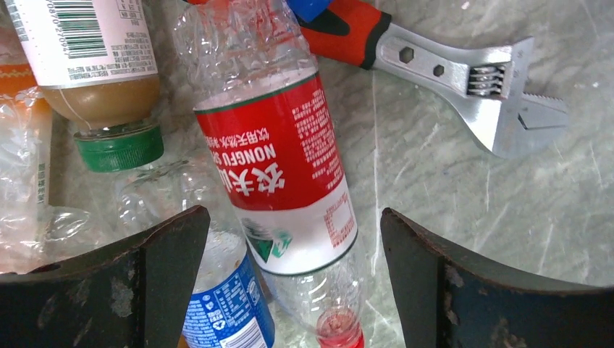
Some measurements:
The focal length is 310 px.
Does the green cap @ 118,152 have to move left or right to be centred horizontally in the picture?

right

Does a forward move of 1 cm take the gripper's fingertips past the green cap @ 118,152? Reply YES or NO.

NO

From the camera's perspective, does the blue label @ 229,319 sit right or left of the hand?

left

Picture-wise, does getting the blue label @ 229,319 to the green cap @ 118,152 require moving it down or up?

up

